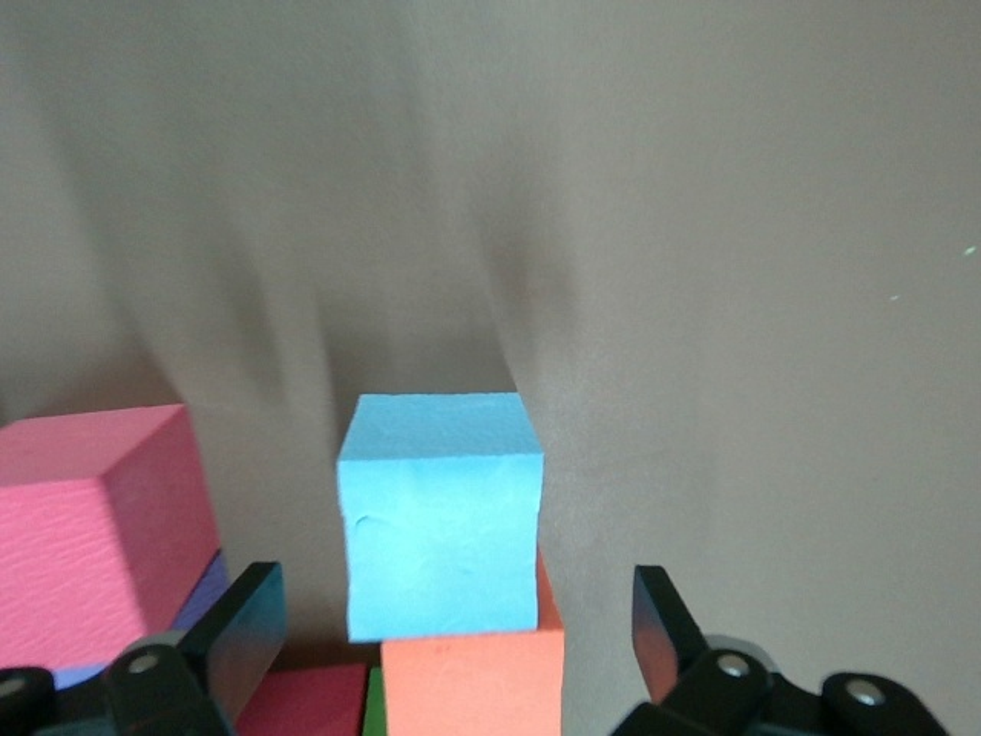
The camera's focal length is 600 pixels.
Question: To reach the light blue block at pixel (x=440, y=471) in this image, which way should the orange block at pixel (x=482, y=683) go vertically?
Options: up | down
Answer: up

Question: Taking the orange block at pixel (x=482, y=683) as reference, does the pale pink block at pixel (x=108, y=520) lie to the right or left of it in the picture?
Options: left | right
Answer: left

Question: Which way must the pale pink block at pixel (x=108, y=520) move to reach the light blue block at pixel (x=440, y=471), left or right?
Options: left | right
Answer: right

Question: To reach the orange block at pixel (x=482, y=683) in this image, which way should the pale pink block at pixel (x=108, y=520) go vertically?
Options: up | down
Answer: down

